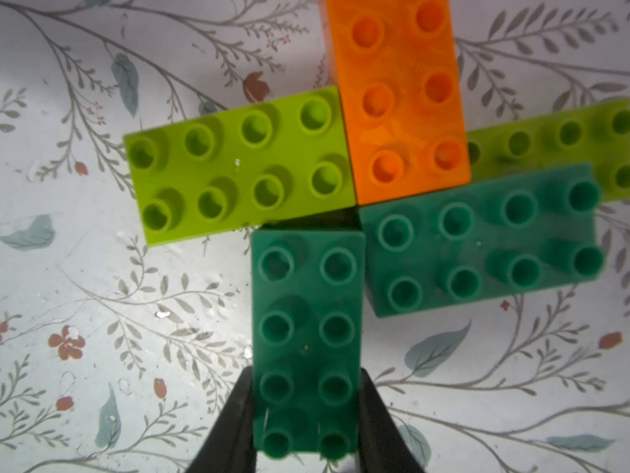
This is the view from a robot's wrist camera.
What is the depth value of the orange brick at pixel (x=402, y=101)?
Roughly 74 millimeters from the viewpoint.
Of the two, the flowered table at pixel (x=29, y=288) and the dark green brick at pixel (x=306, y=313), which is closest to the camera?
The nearer one is the dark green brick.
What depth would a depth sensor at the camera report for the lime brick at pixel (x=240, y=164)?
Roughly 78 millimeters.
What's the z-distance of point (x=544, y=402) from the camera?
That's 126 millimeters.
